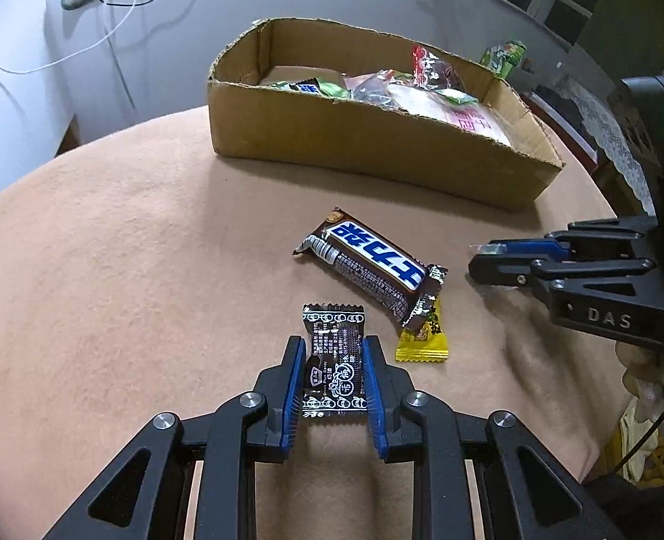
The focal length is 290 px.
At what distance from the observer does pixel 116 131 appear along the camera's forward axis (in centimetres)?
48.0

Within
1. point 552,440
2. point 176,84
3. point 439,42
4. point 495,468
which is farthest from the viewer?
point 439,42

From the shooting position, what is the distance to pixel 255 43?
0.19m

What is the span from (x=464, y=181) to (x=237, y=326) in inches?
6.82

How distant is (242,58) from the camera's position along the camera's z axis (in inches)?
6.93

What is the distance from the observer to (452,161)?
16.5cm

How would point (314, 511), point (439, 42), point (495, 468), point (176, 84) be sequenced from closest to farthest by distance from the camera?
point (495, 468) < point (314, 511) < point (176, 84) < point (439, 42)

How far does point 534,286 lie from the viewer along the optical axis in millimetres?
113

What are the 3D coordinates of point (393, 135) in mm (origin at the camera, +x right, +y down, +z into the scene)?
(35, -77, 150)

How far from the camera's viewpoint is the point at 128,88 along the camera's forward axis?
41.0cm

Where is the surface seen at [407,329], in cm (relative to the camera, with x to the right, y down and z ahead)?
(3.7, 2.9, 13.6)

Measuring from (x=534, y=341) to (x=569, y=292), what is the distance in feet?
0.30

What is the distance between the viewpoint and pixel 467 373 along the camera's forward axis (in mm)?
140

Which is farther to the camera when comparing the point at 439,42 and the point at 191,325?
the point at 439,42

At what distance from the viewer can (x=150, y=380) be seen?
0.366 ft

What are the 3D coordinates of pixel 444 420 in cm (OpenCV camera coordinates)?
(3.1, 4.1, 6.7)

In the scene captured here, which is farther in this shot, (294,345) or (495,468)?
(294,345)

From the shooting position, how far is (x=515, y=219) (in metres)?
0.21

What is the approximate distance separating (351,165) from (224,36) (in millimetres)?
523

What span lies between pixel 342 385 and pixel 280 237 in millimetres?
88

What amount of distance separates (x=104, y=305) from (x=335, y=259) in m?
0.13

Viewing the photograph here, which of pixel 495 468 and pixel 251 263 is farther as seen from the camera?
pixel 251 263
